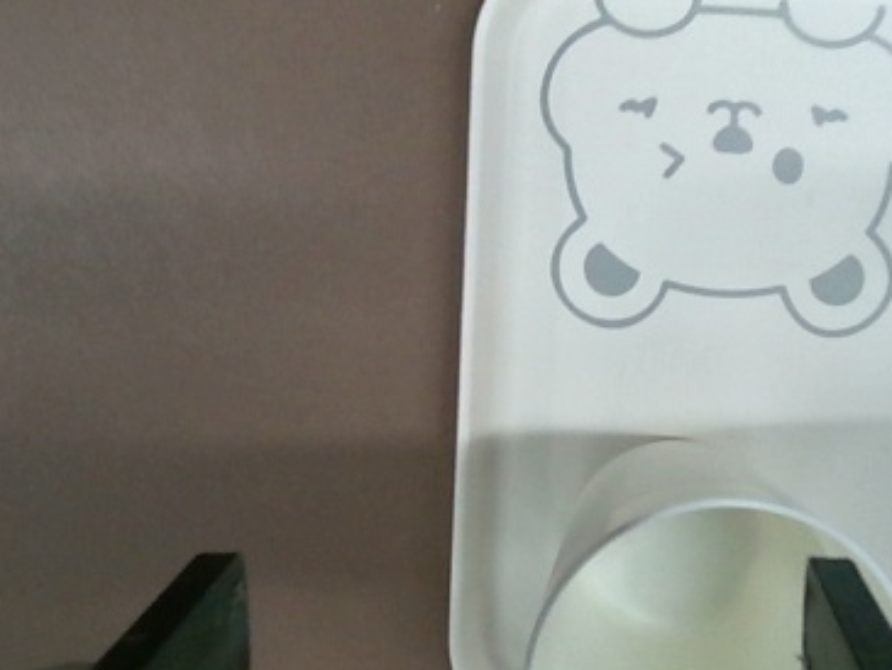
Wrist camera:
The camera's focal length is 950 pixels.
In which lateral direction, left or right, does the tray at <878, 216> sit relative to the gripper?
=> Right
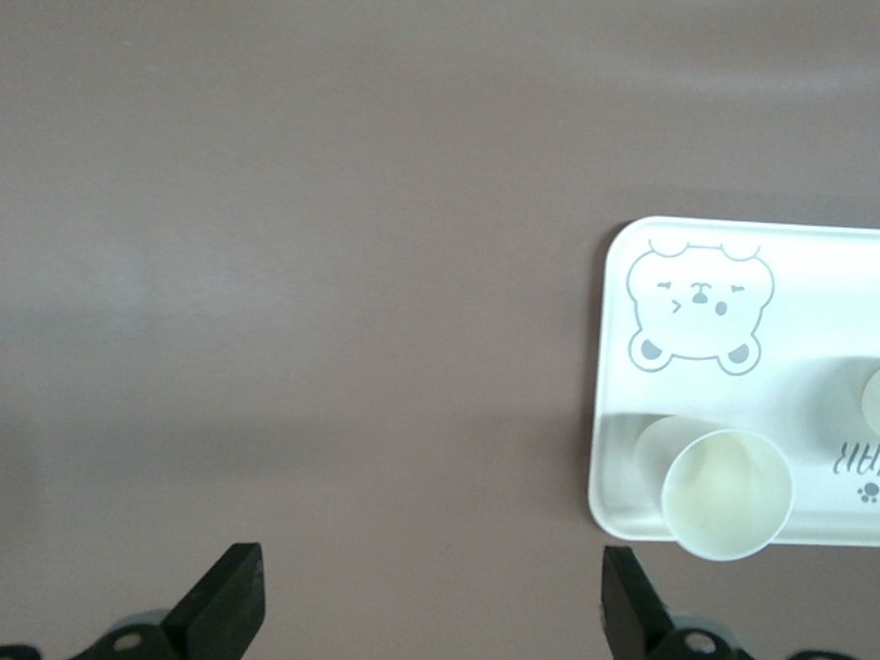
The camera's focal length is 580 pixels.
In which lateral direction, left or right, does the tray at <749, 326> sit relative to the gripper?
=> Right
